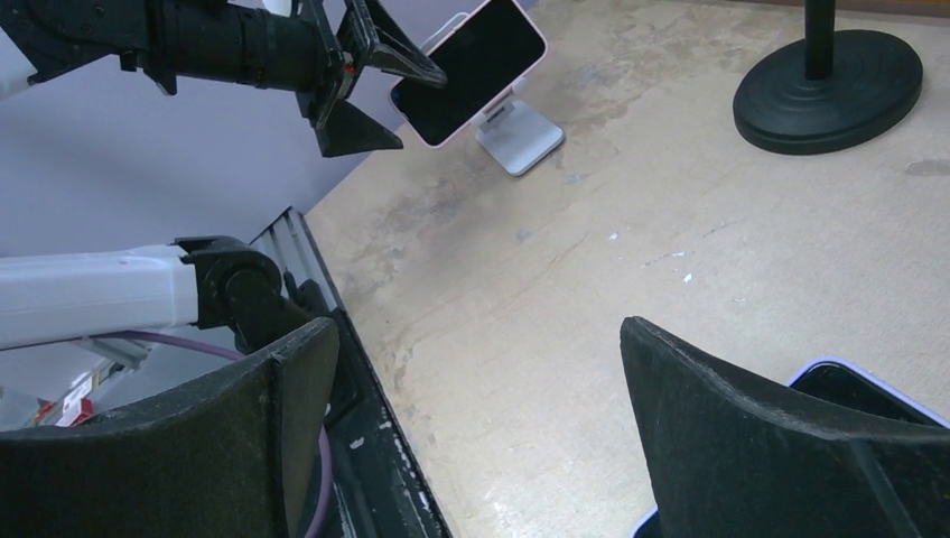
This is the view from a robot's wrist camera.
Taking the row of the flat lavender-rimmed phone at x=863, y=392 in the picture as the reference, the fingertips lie above it.
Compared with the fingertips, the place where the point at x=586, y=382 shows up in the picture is lower.
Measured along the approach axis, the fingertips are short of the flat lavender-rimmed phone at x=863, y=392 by 2.1 centimeters.
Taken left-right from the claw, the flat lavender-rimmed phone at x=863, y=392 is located 18.8 centimeters right.
